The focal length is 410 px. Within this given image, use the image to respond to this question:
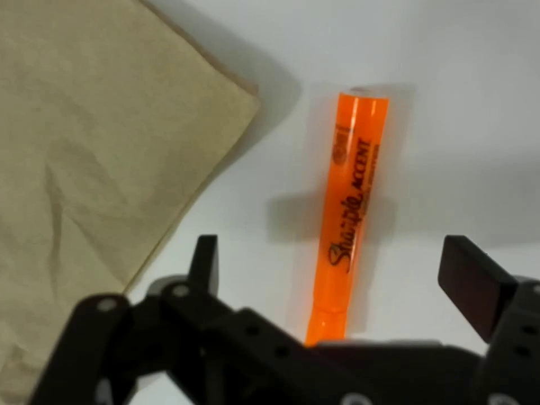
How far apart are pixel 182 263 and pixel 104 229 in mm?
37

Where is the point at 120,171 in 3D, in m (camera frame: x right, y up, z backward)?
(-0.060, 0.013, -0.163)

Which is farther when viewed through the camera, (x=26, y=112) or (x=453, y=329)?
(x=453, y=329)

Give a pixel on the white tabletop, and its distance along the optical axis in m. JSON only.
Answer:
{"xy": [495, 102], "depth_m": 0.163}

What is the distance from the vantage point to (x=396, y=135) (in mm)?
167

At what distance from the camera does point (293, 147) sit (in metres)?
0.168

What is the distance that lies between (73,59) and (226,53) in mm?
56

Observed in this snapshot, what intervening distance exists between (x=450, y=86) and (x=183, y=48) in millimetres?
101

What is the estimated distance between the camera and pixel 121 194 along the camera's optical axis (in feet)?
0.548

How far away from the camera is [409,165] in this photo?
171mm

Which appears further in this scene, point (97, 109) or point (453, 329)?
point (453, 329)

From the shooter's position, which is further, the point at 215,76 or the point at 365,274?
the point at 365,274

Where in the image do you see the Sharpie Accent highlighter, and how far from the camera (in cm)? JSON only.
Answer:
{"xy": [347, 208], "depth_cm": 16.2}

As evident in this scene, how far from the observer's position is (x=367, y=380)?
0.277ft

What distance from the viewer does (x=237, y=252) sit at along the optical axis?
0.184 meters

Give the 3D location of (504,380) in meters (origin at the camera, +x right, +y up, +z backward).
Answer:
(0.042, -0.032, -0.076)

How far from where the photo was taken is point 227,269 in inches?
7.36

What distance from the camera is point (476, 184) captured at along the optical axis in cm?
17.4

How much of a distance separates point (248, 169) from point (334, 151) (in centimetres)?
3.6
